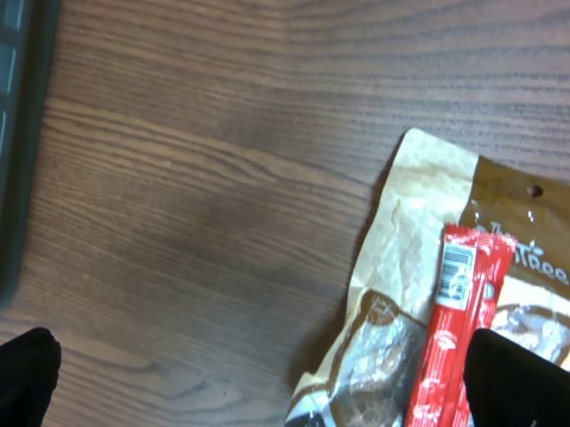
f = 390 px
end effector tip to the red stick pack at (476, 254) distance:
16 centimetres
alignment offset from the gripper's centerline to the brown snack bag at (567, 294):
17 centimetres to the right, 6 centimetres down
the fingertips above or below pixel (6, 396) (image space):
above
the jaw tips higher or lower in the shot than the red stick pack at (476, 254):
lower
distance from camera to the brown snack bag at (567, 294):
20 centimetres
